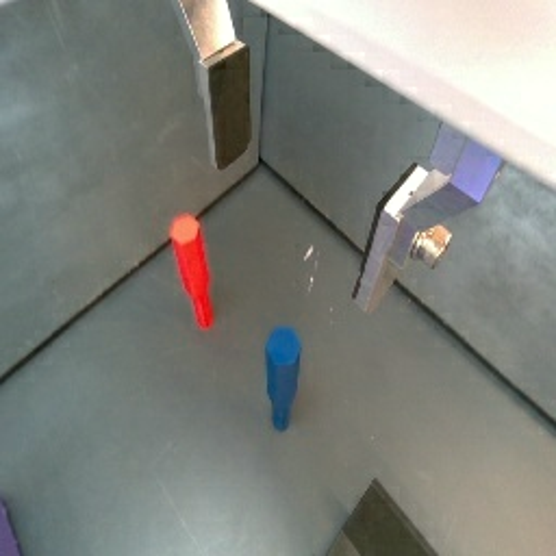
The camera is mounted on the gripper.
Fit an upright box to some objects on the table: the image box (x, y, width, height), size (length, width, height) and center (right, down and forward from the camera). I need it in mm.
1. blue plastic peg: [265, 326, 37, 106], [21, 20, 100], [3, 63, 252] mm
2. red plastic peg: [169, 215, 44, 113], [22, 20, 100], [-72, 4, 296] mm

